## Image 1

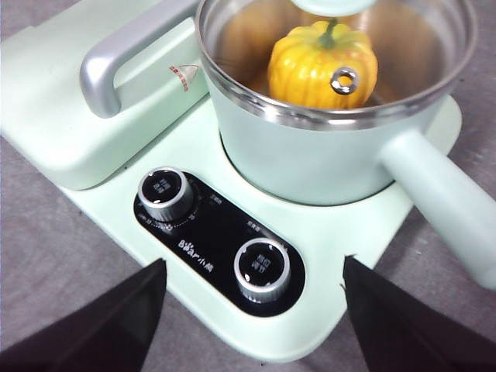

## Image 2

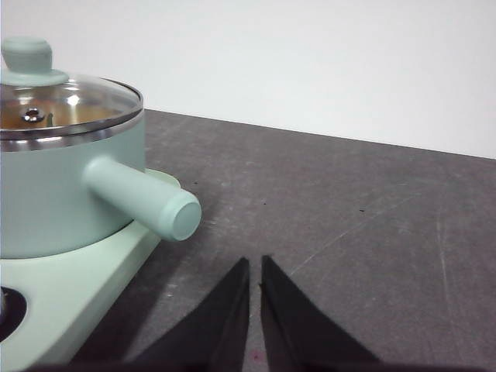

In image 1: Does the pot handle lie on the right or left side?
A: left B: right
B: right

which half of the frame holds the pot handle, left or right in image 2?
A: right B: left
B: left

